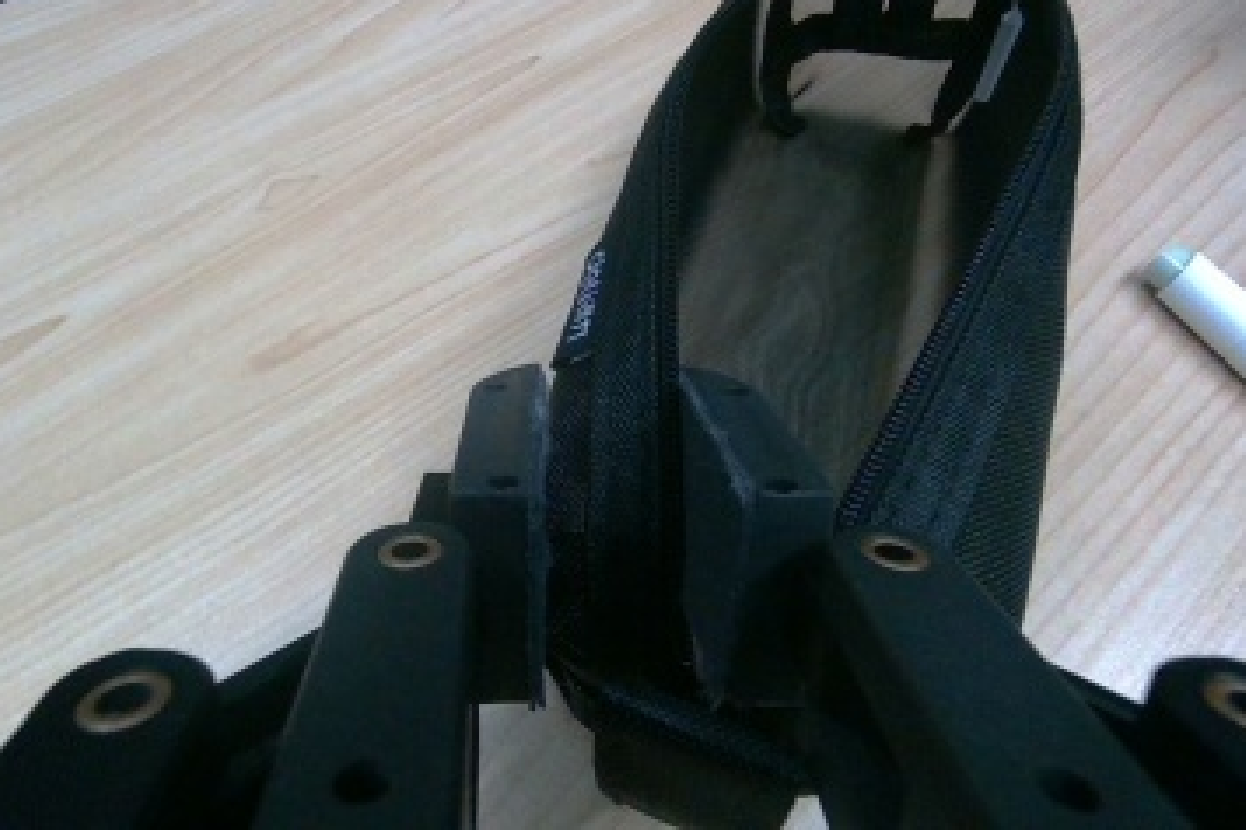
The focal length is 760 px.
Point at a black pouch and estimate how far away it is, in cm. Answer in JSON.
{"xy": [831, 260], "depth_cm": 20.5}
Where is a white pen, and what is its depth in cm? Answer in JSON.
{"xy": [1202, 295], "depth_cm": 18.0}
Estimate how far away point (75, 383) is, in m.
0.199
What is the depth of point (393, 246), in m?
0.220
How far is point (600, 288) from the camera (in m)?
0.105
